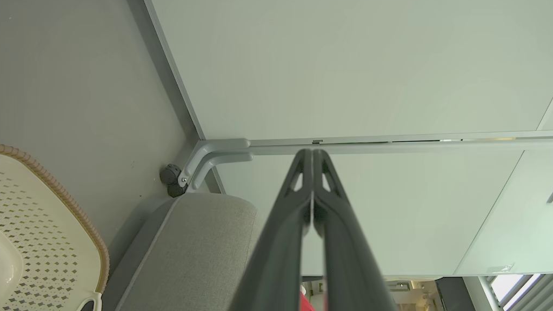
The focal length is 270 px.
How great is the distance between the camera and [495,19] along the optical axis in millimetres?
569

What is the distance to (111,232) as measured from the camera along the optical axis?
674 millimetres

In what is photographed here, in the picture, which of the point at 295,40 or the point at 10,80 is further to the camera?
the point at 295,40

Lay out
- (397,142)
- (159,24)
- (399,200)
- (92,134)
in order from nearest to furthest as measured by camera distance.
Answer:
(92,134), (159,24), (397,142), (399,200)

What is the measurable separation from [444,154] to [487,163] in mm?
173

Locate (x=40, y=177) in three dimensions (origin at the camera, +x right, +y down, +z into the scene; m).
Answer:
(-0.314, 0.029, 0.374)

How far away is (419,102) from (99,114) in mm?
853

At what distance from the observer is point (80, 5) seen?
1.901 feet

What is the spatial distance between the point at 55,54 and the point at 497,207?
1489mm

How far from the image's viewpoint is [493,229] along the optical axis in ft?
3.625

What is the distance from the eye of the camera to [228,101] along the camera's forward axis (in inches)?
33.83

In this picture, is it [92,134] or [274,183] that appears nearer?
[92,134]

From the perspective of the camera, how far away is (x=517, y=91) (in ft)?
2.251

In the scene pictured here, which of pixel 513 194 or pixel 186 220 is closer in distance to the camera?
pixel 186 220

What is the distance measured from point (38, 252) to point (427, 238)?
135.3 centimetres

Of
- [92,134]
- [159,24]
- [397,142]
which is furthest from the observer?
[397,142]

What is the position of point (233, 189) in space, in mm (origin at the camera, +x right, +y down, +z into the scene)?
(-179, 143, 1156)

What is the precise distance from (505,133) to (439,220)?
0.479 m

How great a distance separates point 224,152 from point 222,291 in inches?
21.59

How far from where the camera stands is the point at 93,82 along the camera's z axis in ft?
2.038

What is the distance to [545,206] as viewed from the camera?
97.4 cm

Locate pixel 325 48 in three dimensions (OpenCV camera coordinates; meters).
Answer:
(0.132, -0.291, 0.697)

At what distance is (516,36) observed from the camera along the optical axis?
58.7cm
